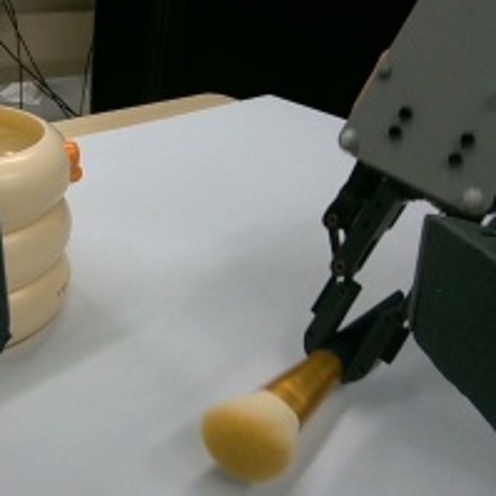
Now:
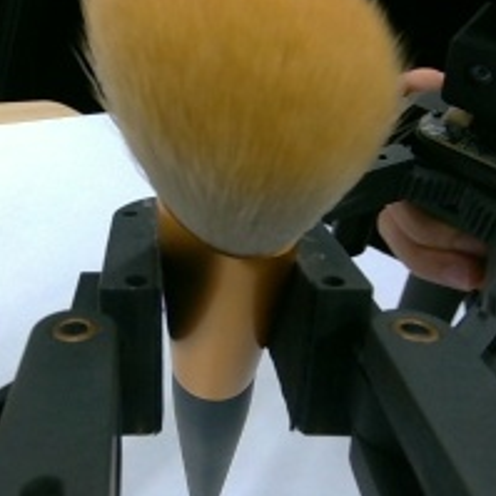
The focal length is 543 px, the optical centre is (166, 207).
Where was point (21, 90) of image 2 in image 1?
[175, 94]
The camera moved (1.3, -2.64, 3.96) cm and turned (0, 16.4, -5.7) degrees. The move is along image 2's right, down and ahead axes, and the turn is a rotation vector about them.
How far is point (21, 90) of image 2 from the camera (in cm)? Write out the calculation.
Same point in image 1: (175, 94)
Lens distortion: small
With the camera's turn undone = (175, 94) rotated by (0, -16.4, 5.7) degrees = (28, 84)
Shift in x = 28 - 21 = 7 px, too small to triangulate
Depth by eye ≈ 147.6 cm
